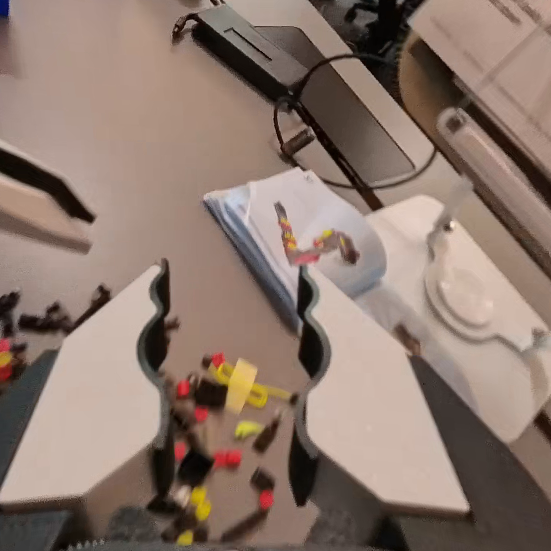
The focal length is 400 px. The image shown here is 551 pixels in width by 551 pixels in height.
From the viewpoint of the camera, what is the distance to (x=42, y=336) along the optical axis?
0.744 ft

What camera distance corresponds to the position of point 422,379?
0.09 meters

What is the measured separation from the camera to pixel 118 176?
0.31 meters

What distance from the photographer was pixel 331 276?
31.8 cm

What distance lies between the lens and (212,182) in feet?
1.16

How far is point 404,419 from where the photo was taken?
77 mm

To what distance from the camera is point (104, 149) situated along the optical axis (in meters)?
0.32

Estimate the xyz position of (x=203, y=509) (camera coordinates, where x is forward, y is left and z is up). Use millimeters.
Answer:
(214, 41, -132)

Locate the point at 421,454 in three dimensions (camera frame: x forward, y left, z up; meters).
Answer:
(0.071, -0.025, -0.031)

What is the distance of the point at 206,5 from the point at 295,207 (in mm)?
323

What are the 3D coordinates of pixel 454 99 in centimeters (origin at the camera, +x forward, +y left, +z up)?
(27.5, -11.1, 11.0)

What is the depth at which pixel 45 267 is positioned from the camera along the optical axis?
0.25 m

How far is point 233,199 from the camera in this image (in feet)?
1.08
